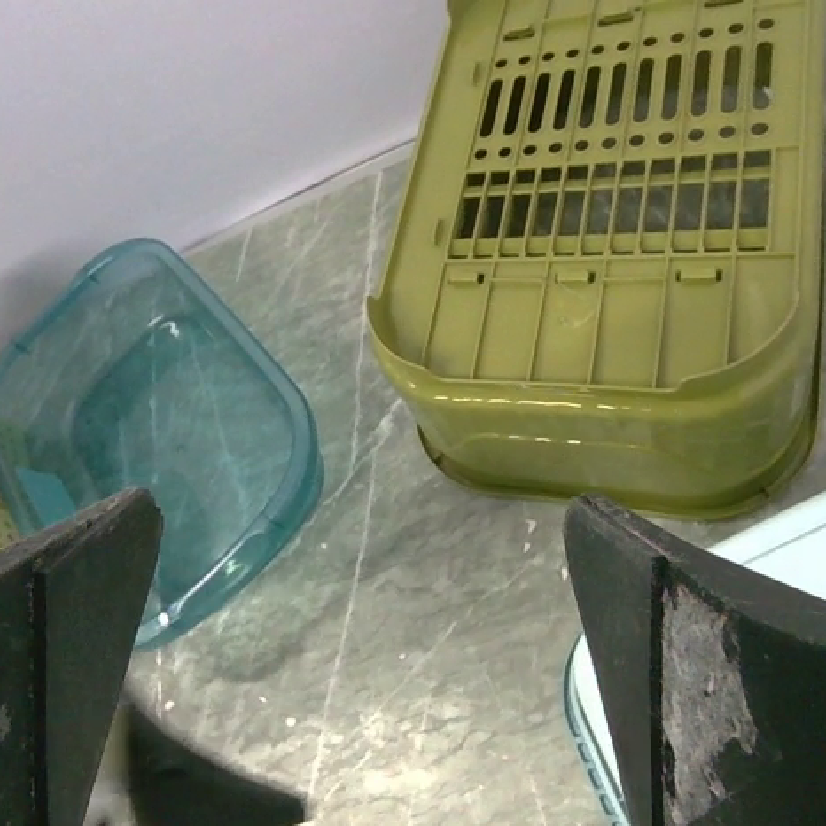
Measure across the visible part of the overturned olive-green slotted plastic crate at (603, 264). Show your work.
Physical size ≈ 23.8 cm
Edges: (387, 256), (823, 260)
Size in pixels = √((823 − 387)² + (260 − 256)²) = 436 px
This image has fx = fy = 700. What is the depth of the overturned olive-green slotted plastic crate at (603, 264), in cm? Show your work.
Distance from the camera = focal length × physical size / size in pixels = 700 × 23.8 / 436 = 38.2 cm
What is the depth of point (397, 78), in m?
0.63
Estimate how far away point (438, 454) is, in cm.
54.2
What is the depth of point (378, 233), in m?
0.66
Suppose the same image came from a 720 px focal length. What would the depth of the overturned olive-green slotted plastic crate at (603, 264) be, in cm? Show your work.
Distance from the camera = focal length × physical size / size in pixels = 720 × 23.8 / 436 = 39.3 cm
